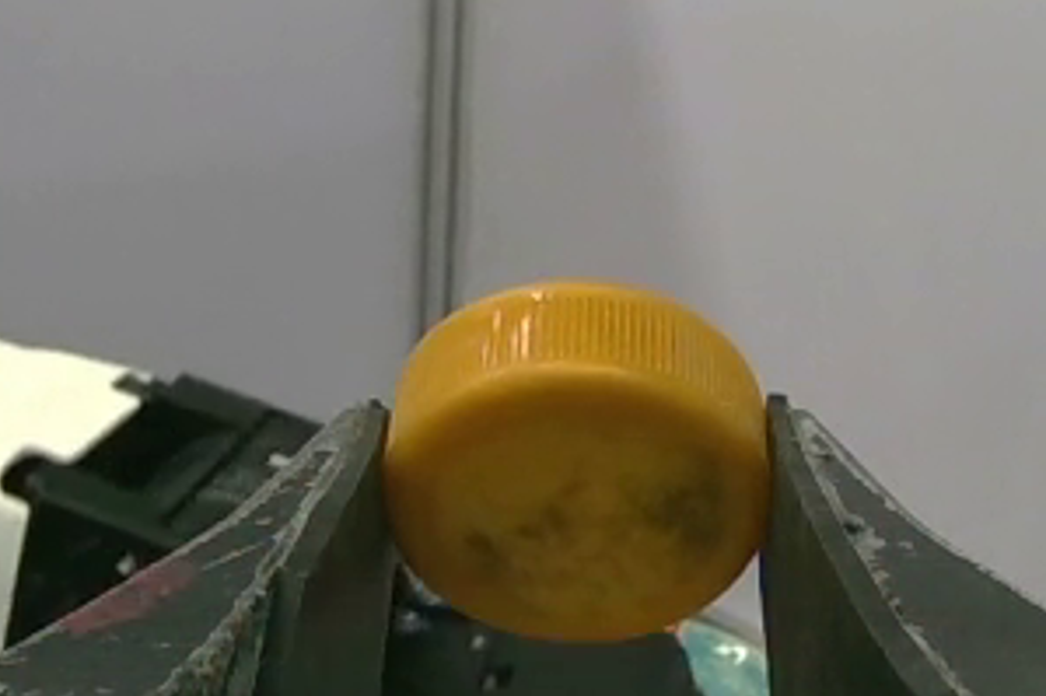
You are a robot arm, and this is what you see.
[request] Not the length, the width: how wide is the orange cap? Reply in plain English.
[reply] To fit around the orange cap, the fingers should spread 3.6 cm.
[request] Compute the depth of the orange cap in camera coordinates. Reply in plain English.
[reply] The depth of the orange cap is 13.0 cm.
